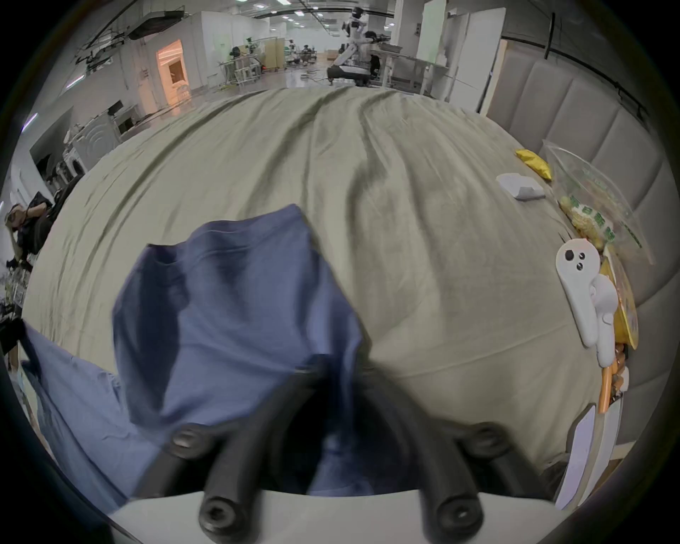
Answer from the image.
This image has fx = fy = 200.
[request] how about pixel (347, 217), is it farther than 3 inches from the camera
Reply YES or NO.
[reply] YES
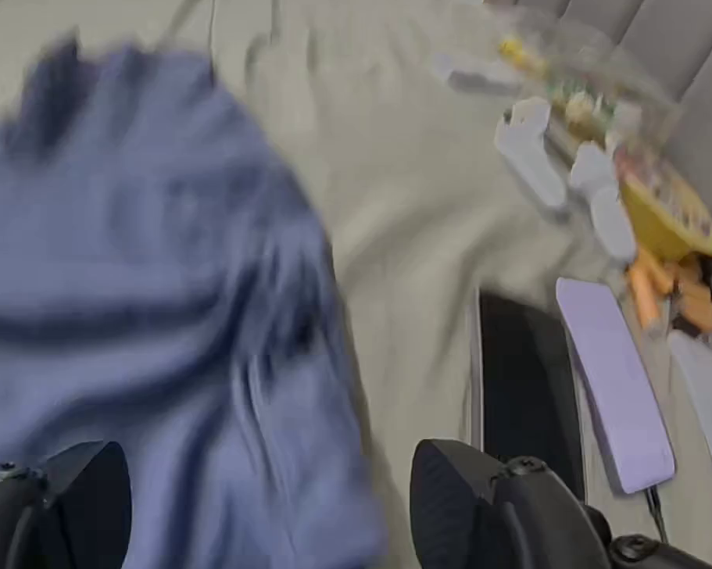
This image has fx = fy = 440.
[request] how about pixel (384, 361), is it farther than 20 inches from the camera
Reply YES or NO.
[reply] NO
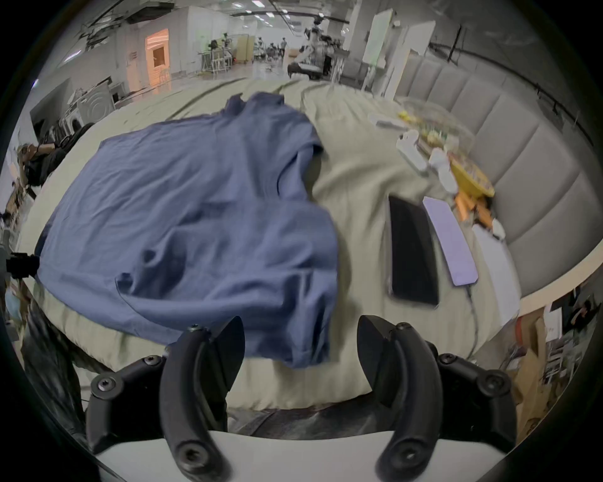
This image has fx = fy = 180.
[request] how about pixel (181, 298), is it farther than 8.4 inches from the camera
Reply YES or NO.
[reply] NO
